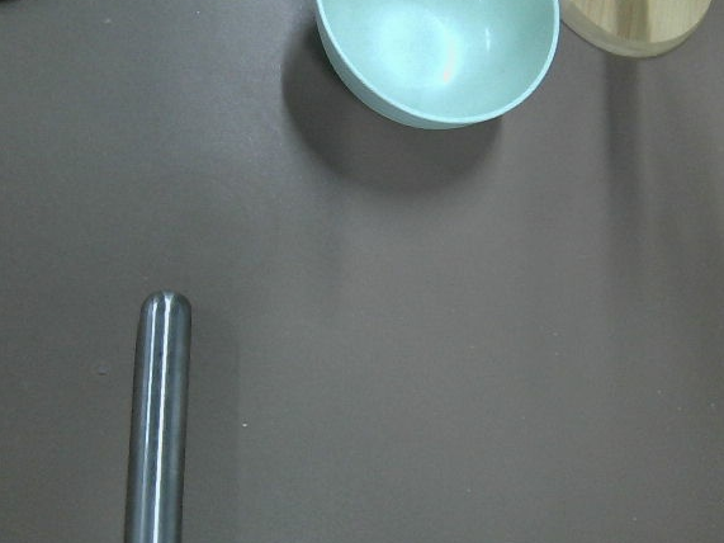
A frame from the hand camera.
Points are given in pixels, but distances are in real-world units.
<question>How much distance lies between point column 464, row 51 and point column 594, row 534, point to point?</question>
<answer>0.298 m</answer>
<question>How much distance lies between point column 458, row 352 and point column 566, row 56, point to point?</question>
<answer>0.205 m</answer>
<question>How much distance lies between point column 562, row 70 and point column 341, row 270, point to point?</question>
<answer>0.198 m</answer>
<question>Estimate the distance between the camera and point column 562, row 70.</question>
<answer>0.378 m</answer>
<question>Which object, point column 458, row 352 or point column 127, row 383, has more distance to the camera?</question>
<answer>point column 458, row 352</answer>
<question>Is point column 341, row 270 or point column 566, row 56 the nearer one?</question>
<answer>point column 341, row 270</answer>
